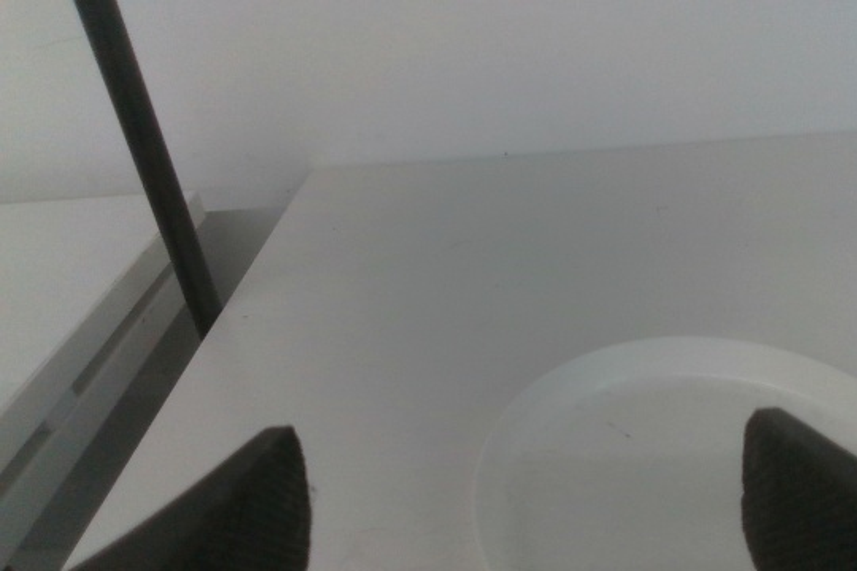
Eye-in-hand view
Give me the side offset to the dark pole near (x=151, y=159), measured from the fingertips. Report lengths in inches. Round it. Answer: 8 inches to the left
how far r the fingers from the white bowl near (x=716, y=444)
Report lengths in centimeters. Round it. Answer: 22 centimeters
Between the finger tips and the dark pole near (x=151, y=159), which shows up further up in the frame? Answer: the dark pole near (x=151, y=159)
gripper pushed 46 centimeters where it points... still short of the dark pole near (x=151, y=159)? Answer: no
